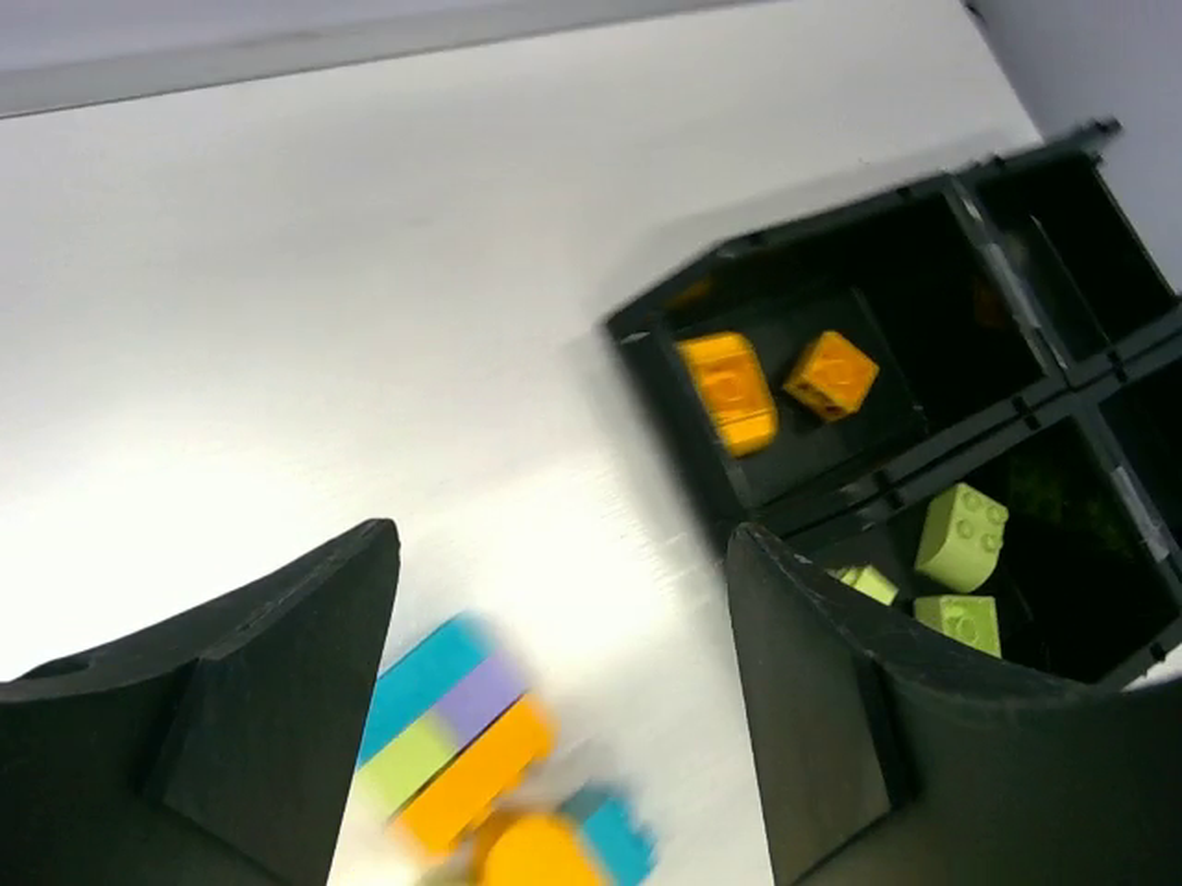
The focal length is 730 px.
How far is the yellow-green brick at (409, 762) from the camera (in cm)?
25.8
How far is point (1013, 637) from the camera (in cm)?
37.4
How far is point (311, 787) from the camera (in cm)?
10.4
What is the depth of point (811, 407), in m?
0.368
